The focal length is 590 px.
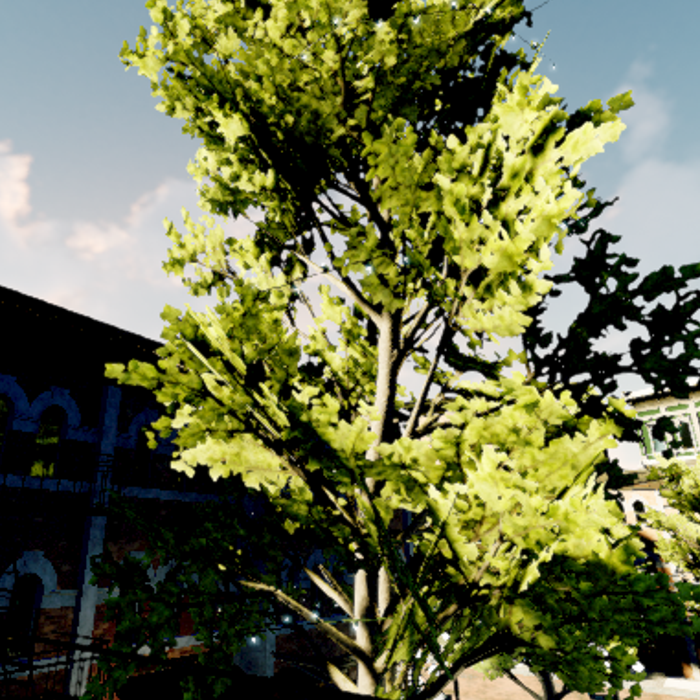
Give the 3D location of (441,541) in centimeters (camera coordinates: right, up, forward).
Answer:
(95, -205, 687)

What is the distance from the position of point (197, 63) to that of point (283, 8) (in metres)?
1.55

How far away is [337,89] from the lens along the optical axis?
8.21 metres

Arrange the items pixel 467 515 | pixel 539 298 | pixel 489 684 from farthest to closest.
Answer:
pixel 489 684
pixel 467 515
pixel 539 298

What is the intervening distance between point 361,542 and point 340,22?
6.81 meters

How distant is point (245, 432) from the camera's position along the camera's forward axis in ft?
24.7

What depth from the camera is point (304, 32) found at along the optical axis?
801cm

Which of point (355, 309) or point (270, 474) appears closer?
point (270, 474)

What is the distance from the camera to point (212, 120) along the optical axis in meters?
8.25

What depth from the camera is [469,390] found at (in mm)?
10142

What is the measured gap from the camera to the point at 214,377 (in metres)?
8.70

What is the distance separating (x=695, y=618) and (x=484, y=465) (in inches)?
112

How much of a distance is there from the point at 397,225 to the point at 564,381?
2.65 metres

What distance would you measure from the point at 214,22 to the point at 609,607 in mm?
8512

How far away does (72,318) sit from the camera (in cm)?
938

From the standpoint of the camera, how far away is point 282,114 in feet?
24.7

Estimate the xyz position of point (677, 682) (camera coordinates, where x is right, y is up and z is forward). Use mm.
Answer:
(15001, -15342, 31471)

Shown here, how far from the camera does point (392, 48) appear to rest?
310 inches

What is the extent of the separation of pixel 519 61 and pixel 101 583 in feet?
38.4

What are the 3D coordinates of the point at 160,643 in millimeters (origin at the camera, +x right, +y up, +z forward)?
(-1784, -2687, 5535)

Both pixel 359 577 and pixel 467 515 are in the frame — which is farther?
pixel 359 577

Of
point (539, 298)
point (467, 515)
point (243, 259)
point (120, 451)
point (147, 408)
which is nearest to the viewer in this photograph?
point (539, 298)
